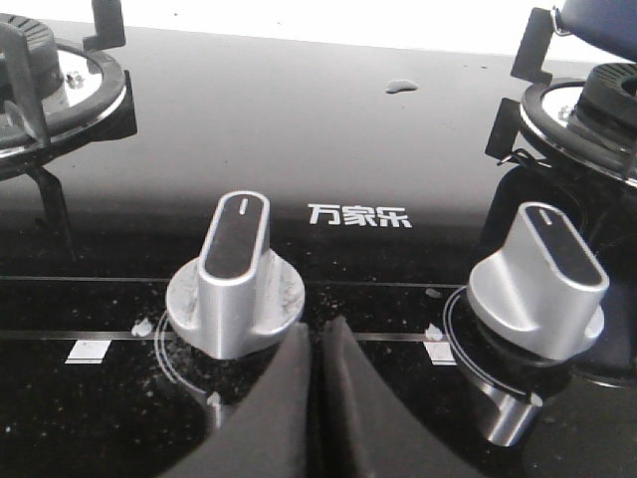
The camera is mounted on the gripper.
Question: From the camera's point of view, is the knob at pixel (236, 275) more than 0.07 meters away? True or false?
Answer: True.

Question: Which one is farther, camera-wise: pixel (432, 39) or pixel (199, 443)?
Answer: pixel (432, 39)

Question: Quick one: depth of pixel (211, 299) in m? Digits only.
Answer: 0.129

